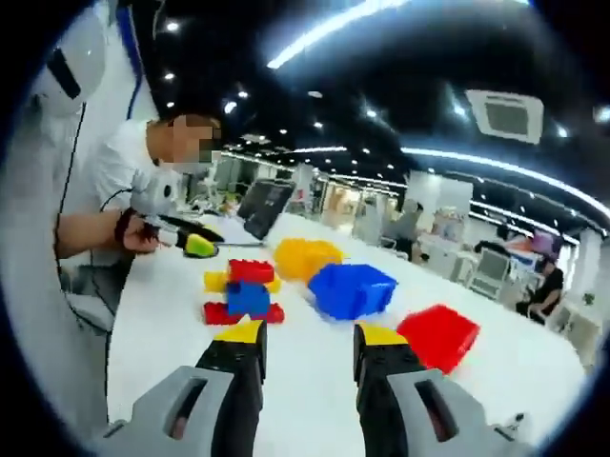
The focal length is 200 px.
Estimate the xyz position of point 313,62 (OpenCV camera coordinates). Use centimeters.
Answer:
(5.1, -220.4, 195.0)

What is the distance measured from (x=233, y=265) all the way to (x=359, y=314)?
26.9 cm

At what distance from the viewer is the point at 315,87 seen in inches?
100.36

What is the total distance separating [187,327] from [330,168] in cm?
519.2

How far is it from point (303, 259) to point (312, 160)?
4.937 meters

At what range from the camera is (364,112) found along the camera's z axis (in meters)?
2.932

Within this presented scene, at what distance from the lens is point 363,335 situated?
3.67 inches

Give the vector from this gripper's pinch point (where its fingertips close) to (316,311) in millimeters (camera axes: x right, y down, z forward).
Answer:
(4, 104, 244)

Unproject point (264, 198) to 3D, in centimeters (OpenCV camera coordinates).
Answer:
(-18.6, -13.3, 81.6)

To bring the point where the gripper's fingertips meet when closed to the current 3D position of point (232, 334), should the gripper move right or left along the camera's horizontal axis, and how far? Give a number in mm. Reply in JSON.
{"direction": "left", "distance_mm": 51}

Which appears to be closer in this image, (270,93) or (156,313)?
(156,313)

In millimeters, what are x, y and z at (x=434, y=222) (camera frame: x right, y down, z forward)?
(2454, -162, 3413)

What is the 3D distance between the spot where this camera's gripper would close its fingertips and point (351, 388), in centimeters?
16.7

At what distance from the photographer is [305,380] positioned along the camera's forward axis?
0.199 m

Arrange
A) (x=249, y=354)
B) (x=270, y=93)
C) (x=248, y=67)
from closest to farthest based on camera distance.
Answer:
(x=249, y=354) < (x=248, y=67) < (x=270, y=93)

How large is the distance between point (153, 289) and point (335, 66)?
2853mm

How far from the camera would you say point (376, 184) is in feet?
16.213

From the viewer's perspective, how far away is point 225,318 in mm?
260

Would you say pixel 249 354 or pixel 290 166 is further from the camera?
pixel 290 166

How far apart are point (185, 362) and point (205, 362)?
0.579ft

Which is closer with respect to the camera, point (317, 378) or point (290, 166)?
point (317, 378)

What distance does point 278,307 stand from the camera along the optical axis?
1.046ft

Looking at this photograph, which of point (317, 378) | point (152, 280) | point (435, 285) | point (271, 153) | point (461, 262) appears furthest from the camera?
point (271, 153)

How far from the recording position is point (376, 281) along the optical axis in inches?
17.82

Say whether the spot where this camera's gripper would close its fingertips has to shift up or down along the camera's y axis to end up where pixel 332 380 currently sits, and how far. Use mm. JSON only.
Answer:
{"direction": "down", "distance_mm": 139}

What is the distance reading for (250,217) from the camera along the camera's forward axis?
80.3 cm

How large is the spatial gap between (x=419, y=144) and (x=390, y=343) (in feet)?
13.719
